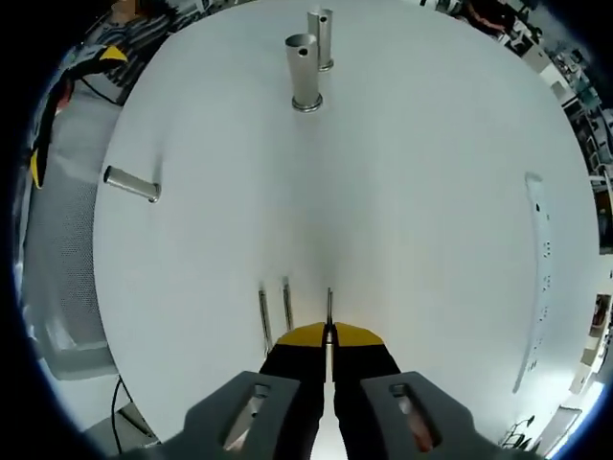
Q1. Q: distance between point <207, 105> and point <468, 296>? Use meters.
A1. About 0.281 m apart.

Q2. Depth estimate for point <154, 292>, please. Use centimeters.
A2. Around 12.8 cm.

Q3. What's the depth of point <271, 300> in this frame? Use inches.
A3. Roughly 5.0 in from the viewpoint.

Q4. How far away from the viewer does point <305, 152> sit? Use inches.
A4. 5.3 in from the camera.

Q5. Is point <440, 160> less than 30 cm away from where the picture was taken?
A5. Yep

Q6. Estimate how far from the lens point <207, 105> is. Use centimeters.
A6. Its depth is about 14.1 cm.

